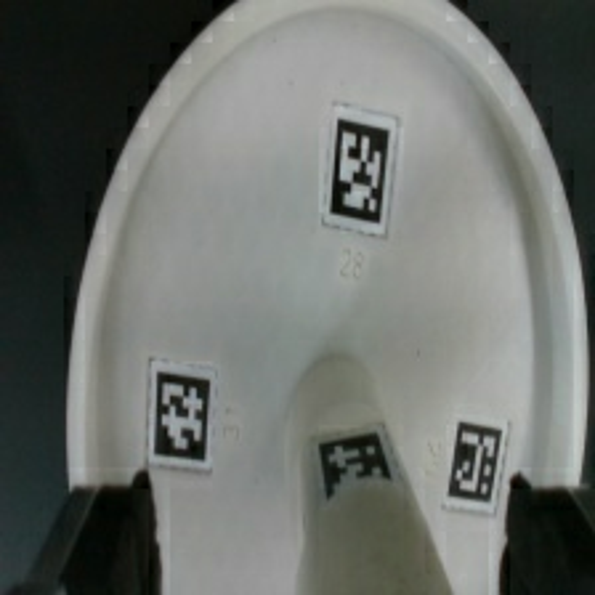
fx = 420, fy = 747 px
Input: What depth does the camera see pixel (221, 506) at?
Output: 17.7 centimetres
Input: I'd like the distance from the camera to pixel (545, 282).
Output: 17.7 centimetres
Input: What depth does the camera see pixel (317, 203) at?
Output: 16.2 centimetres
